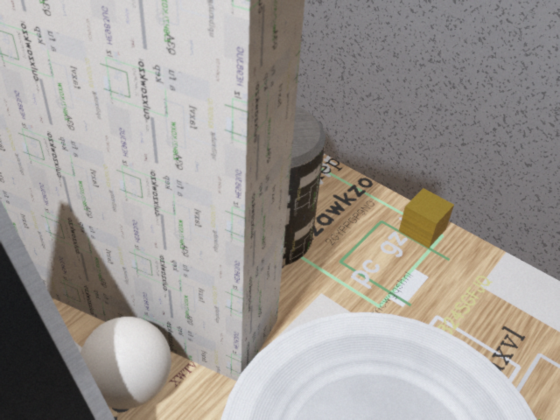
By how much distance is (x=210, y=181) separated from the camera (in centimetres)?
32.9

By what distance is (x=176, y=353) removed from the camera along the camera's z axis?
45.8 cm

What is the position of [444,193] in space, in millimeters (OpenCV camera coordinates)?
(250, -25, 1011)

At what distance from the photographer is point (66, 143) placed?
361mm

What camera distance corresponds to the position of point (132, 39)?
292 mm

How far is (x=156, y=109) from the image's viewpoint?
31.4 centimetres

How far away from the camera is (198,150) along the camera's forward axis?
1.045ft

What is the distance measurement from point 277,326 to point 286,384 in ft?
0.18

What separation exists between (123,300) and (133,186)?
0.11 metres

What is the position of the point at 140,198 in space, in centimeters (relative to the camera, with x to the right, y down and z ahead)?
(-7.6, -0.6, 36.3)

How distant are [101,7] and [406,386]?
307 millimetres

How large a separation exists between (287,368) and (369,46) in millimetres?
625

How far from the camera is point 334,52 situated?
1001 mm

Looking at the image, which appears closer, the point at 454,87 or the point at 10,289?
the point at 10,289

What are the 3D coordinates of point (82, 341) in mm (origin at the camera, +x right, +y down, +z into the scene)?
(-137, 91, 463)

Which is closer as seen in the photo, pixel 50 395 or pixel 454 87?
pixel 50 395

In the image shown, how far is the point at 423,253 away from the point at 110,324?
0.845 feet

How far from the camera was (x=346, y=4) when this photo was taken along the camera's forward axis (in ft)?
3.09

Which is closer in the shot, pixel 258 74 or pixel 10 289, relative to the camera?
pixel 258 74

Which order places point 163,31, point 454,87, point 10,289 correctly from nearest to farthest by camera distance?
point 163,31 < point 10,289 < point 454,87

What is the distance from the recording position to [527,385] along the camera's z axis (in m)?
0.46

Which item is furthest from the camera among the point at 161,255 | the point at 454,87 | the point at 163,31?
the point at 454,87

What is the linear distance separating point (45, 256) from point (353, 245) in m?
0.24
